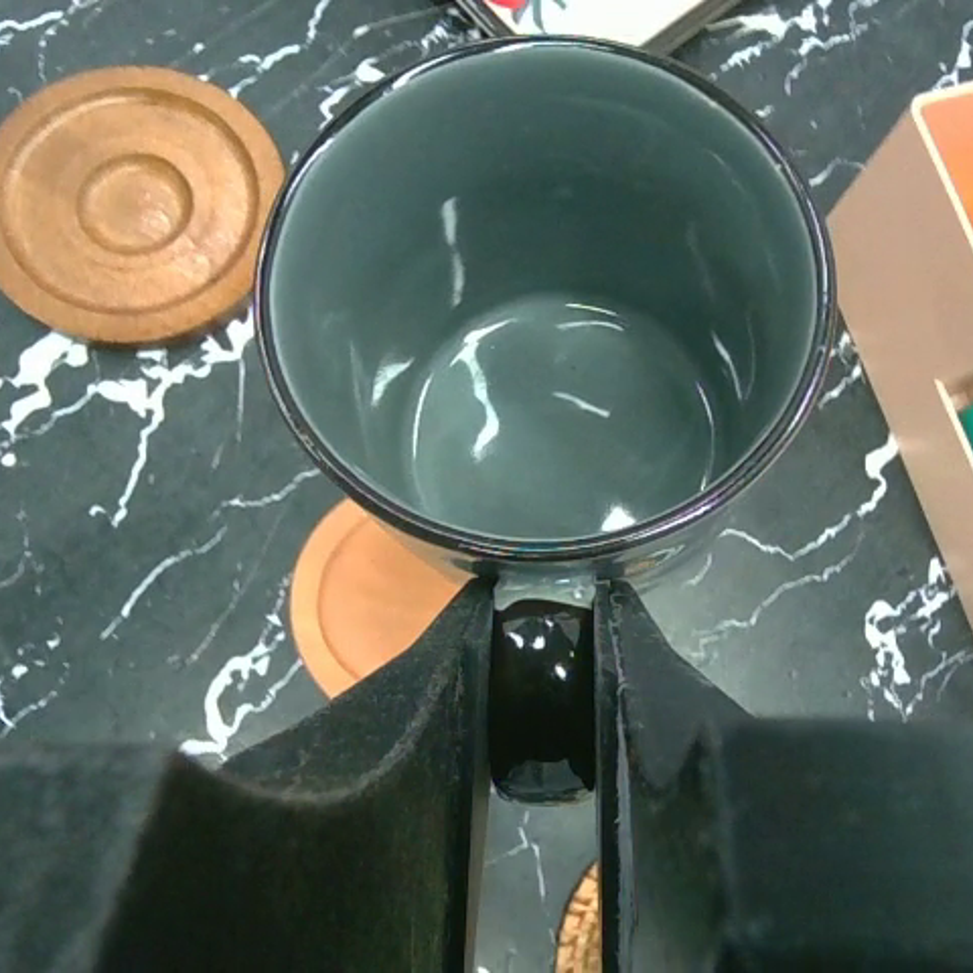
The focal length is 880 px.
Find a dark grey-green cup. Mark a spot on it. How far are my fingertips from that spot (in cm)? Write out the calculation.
Where the fingertips would meet: at (545, 600), depth ≈ 14.9 cm
Dark grey-green cup: at (544, 274), depth ≈ 17.9 cm
Ahead = object depth - fingertip depth = 17.9 - 14.9 = 3.0 cm
Right of the fingertips ≈ -0.2 cm
Down from the fingertips ≈ -6.2 cm
Distance = √(ahead² + right² + down²) = √(3.0² + (-0.2)² + (-6.2)²) = 6.9 cm
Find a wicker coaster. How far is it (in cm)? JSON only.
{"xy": [126, 171], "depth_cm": 32.2}
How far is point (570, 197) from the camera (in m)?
0.165
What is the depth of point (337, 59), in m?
0.349
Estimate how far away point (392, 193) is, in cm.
15.2
